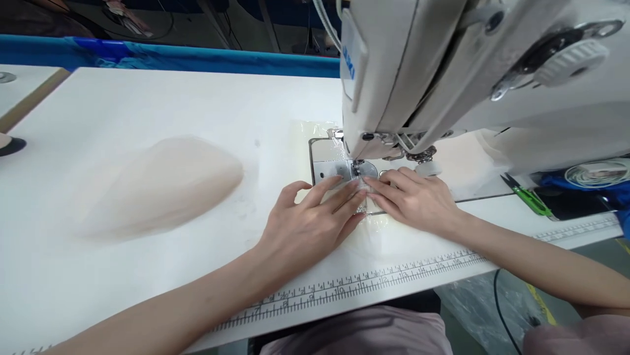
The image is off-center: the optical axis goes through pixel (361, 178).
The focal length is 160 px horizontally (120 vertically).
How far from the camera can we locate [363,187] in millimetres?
239

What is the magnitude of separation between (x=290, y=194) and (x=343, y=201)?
0.06 m

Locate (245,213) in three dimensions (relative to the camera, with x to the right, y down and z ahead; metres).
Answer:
(-0.148, 0.059, 0.200)

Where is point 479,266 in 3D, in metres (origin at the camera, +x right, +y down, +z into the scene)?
(0.155, 0.155, 0.207)

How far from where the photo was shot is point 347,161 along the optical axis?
10.09 inches

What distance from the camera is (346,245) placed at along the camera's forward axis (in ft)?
0.65

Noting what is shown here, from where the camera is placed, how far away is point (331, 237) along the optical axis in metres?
0.16

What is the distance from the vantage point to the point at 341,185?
0.751 feet

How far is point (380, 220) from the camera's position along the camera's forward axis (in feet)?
0.72

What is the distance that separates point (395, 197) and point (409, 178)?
3.6cm

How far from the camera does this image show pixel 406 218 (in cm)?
19.4

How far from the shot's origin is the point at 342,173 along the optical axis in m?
0.25

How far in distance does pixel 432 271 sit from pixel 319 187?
0.20 m

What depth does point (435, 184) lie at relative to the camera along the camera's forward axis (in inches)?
7.74

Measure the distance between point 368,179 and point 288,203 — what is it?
11.7 cm

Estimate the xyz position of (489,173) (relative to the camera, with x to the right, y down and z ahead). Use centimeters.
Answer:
(22.7, -1.0, 27.8)
